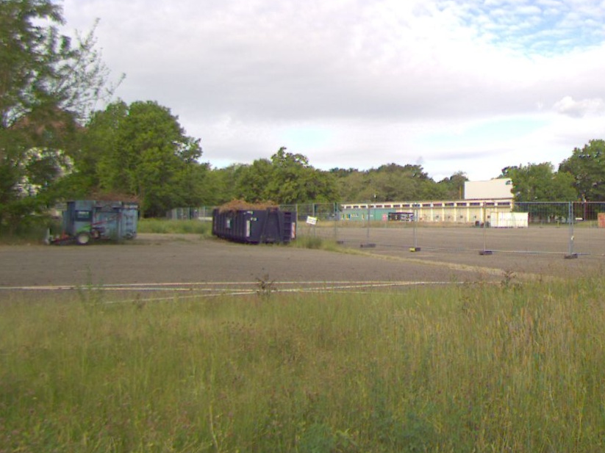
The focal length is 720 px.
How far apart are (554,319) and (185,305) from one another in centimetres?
446

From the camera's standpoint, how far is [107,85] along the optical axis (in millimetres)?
30214

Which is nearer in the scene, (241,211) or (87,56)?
(87,56)

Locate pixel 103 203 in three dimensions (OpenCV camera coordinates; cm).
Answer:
(-807, -98, 3246)

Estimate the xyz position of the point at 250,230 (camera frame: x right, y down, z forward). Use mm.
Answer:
(-2227, 192, 34496)

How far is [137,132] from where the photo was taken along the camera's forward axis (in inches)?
3091

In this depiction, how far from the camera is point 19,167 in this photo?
1022 inches

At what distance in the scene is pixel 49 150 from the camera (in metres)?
28.1

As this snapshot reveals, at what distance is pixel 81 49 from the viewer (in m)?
30.9

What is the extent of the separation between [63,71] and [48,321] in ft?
83.5

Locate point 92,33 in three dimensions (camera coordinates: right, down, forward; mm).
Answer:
(-8053, -7391, 30512)

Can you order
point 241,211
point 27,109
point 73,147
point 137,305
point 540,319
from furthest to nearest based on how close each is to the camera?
1. point 241,211
2. point 73,147
3. point 27,109
4. point 137,305
5. point 540,319

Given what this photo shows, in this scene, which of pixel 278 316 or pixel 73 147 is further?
pixel 73 147

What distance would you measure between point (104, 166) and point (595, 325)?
250 feet

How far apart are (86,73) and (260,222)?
32.1 feet

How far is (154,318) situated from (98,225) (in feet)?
77.6

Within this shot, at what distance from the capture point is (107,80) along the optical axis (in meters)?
30.2

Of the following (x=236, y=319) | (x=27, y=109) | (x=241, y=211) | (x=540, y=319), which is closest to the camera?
(x=540, y=319)

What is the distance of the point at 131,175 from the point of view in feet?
252

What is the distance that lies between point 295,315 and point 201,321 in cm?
108

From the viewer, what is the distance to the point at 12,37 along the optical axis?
2977 cm

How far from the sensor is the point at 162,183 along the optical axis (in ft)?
262

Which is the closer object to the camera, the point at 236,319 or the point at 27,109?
the point at 236,319
